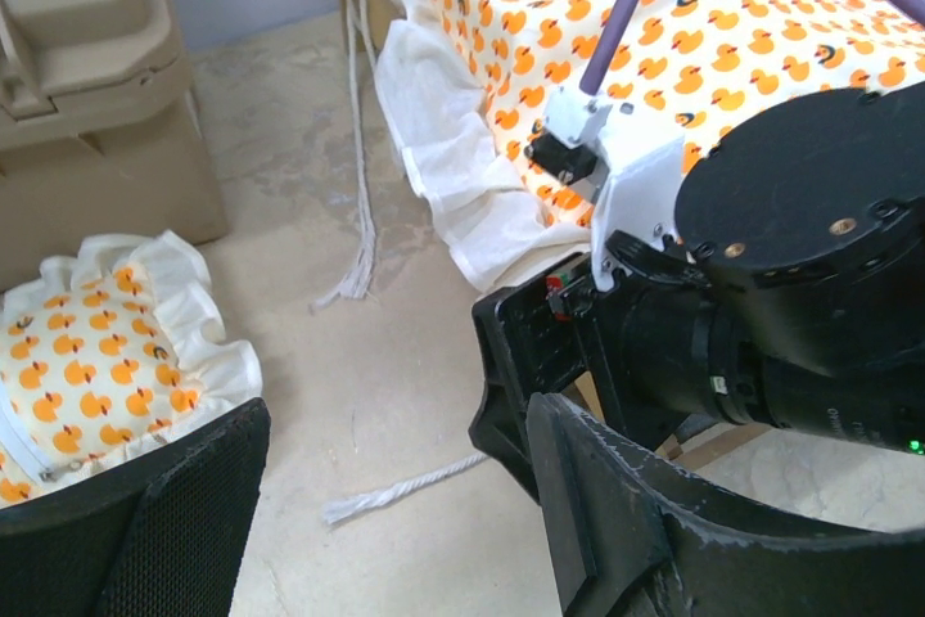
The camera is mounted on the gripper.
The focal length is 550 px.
Sideways move to line up with the pillow at (59,391), please. Report lengths in cm. Answer in a sentence.
The sideways correction needed to align the end effector with the pillow at (59,391) is 21.2 cm to the left.
the depth at the pillow at (59,391)? Report lengths in cm. Answer in a sentence.
The estimated depth of the pillow at (59,391) from the camera is 31.8 cm.
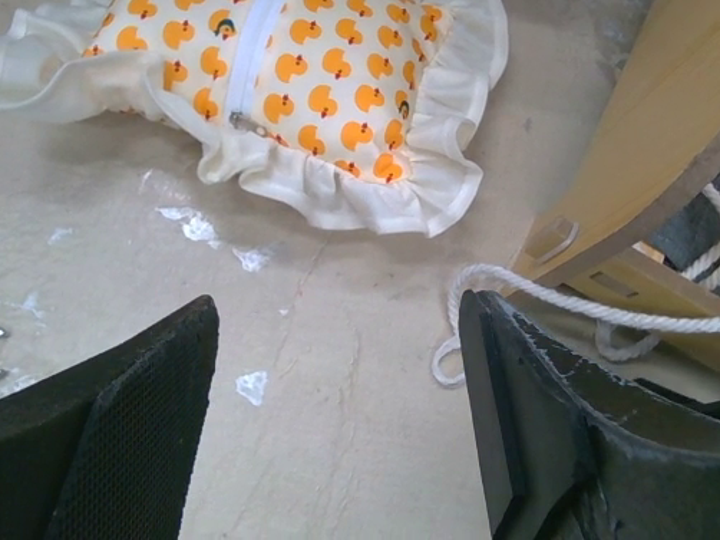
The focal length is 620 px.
Sideways move to line up with the pillow at (320,58), please. Report lengths in cm. Answer in a sentence.
The sideways correction needed to align the end effector with the pillow at (320,58) is 2.4 cm to the left.
the depth at the pillow at (320,58)? Report lengths in cm. Answer in a sentence.
The estimated depth of the pillow at (320,58) from the camera is 32.3 cm.
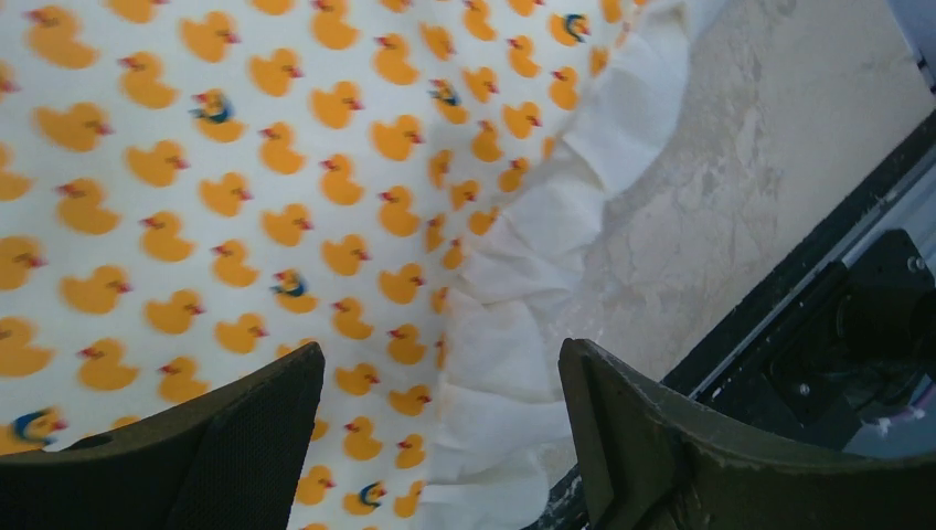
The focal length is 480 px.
Sideways move to line up with the white ruffle at (501,409), please. Report lengths in cm. Answer in a sentence.
The sideways correction needed to align the end effector with the white ruffle at (501,409) is 2.0 cm to the right.
the depth at the white ruffle at (501,409)? Report lengths in cm. Answer in a sentence.
The estimated depth of the white ruffle at (501,409) from the camera is 21.5 cm.
